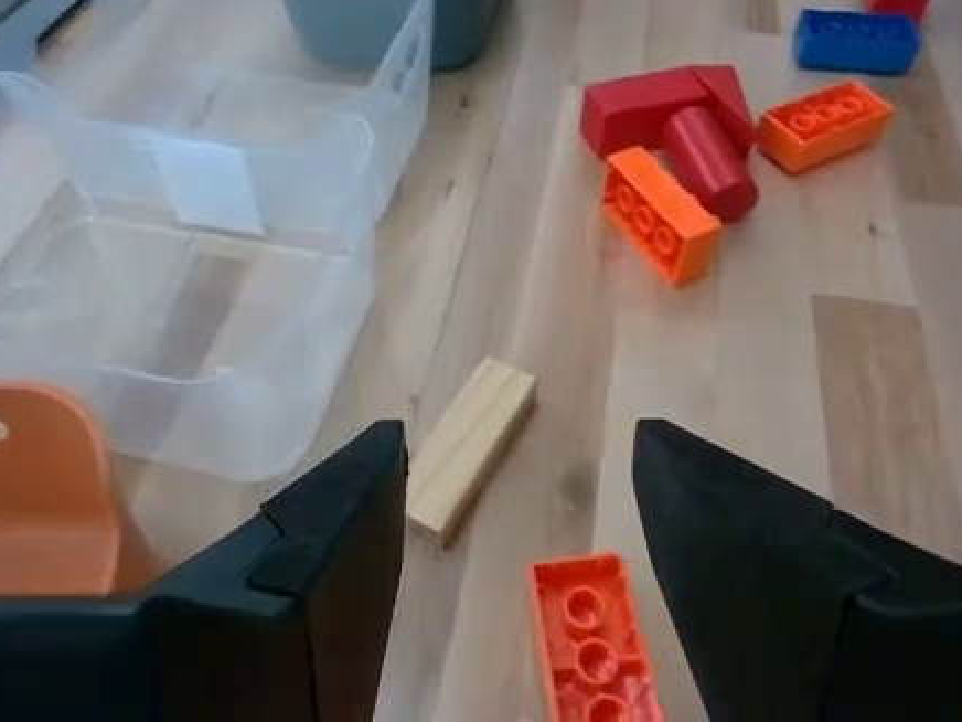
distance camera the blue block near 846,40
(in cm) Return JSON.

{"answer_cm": 42.4}

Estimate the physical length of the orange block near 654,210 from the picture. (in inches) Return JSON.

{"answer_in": 2.7}

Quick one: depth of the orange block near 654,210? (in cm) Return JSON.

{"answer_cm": 33.4}

